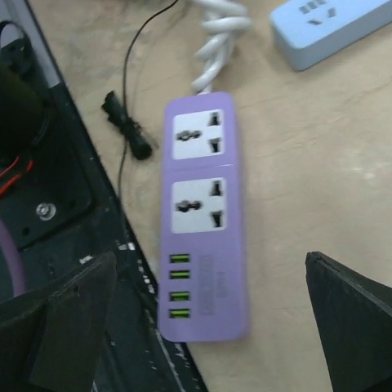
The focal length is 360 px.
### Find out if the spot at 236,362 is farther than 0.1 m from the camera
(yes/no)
yes

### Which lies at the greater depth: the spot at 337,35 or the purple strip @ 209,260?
the spot at 337,35

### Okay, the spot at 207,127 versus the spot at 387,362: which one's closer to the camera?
the spot at 387,362

